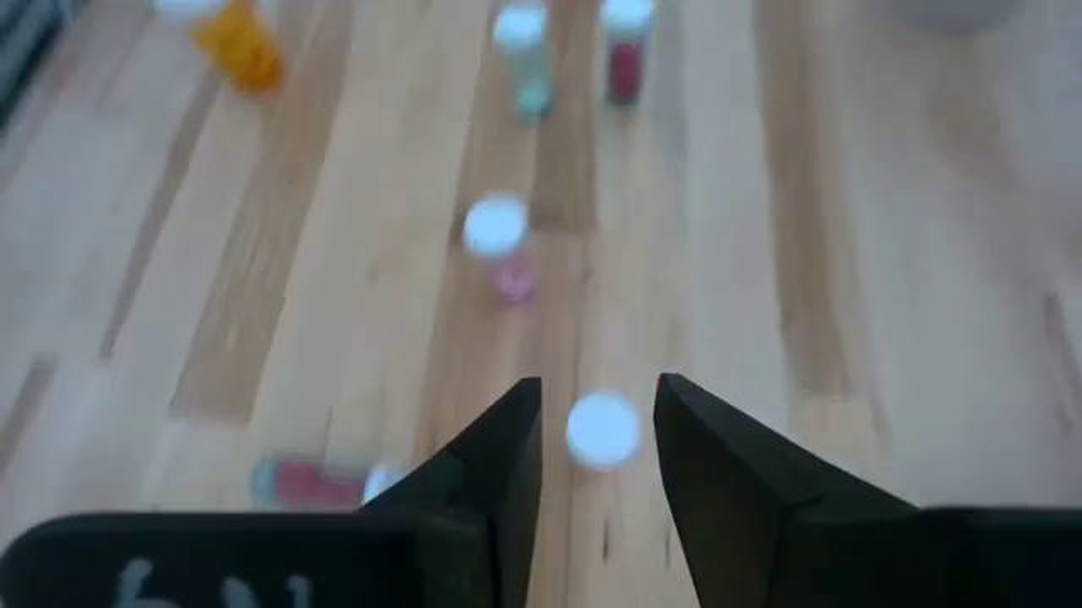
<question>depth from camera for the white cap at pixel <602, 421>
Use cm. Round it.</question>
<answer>Somewhere near 20 cm.</answer>
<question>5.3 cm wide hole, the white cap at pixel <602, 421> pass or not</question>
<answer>yes</answer>
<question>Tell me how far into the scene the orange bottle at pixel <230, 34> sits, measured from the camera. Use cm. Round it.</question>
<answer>Roughly 33 cm.</answer>
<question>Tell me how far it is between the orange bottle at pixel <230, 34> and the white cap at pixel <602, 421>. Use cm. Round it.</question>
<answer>That's roughly 32 cm.</answer>
